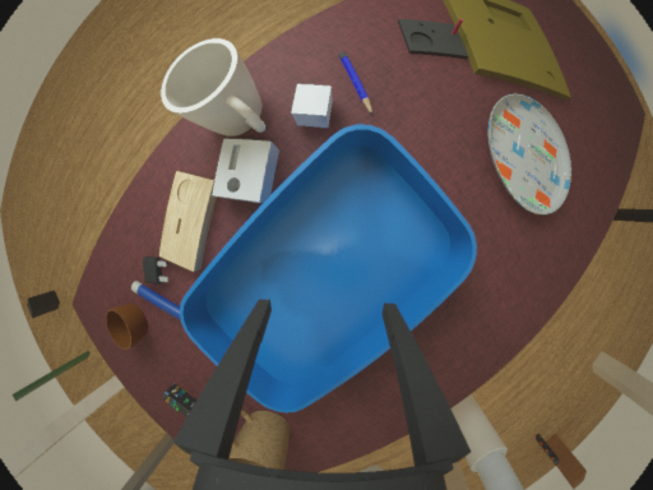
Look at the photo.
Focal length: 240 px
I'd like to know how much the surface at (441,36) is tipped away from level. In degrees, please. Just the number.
0
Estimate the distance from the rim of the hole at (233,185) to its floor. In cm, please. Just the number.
2.4
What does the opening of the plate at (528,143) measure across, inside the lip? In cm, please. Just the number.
17.0
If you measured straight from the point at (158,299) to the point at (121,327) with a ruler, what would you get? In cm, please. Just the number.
12.7
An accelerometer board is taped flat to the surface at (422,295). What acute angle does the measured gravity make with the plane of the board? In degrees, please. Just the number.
1
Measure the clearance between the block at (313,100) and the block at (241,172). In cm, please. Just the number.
3.7
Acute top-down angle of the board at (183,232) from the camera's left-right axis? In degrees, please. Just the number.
73
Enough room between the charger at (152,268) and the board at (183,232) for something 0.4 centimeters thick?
yes
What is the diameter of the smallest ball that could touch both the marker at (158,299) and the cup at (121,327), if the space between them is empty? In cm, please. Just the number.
2.8
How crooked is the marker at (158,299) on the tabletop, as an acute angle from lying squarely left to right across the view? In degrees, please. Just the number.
19
